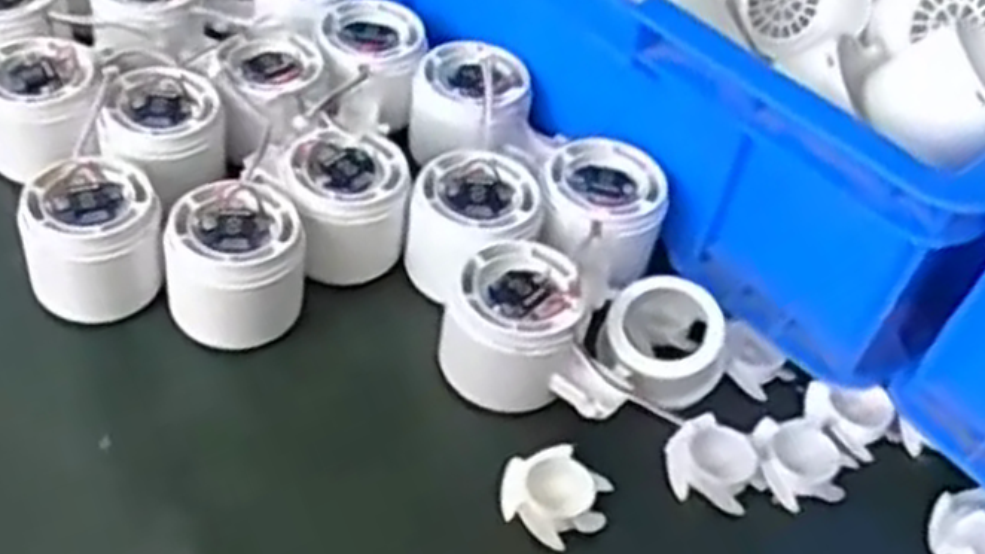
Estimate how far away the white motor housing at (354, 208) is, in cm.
52.6
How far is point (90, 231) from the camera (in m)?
0.477
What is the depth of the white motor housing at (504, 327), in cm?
48.6
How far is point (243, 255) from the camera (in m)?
0.474
